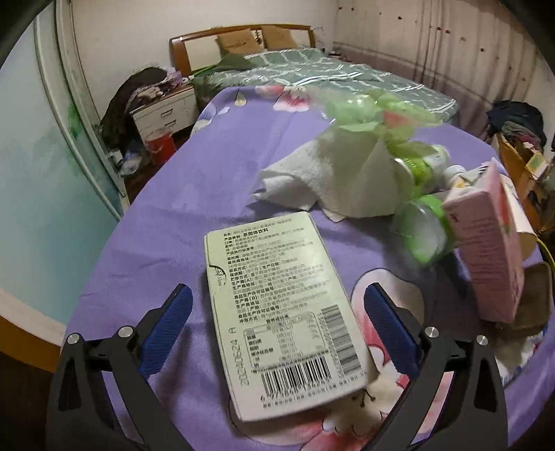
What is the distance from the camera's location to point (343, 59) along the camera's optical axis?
7.775ft

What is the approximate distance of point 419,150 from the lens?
16.6 cm

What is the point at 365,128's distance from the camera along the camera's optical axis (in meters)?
0.156

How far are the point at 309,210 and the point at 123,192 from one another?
5.615 feet

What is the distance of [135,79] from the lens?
3.895 feet

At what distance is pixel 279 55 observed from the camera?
1687 mm

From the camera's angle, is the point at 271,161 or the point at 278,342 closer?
the point at 278,342

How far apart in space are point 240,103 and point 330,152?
0.283 metres

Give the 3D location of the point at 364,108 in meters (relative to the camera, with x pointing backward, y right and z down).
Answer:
(-0.158, 0.079, -0.107)

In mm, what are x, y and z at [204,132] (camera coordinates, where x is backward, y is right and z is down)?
(-304, -114, -154)

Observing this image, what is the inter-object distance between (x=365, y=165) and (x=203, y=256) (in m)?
0.160

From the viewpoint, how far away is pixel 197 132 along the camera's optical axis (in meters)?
0.305

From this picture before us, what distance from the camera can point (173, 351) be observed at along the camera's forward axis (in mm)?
119

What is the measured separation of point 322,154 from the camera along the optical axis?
193mm

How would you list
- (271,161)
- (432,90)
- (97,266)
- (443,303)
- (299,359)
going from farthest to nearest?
(432,90)
(271,161)
(97,266)
(443,303)
(299,359)

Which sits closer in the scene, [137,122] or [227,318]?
[227,318]

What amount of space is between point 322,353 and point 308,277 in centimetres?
4.5

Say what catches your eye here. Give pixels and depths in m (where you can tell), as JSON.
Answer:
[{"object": "crumpled white tissue", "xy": [326, 177], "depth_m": 0.192}, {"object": "flat pale box", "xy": [278, 302], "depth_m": 0.113}, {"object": "tabletop", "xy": [167, 215], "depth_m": 0.197}, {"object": "pink carton", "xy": [486, 250]}]
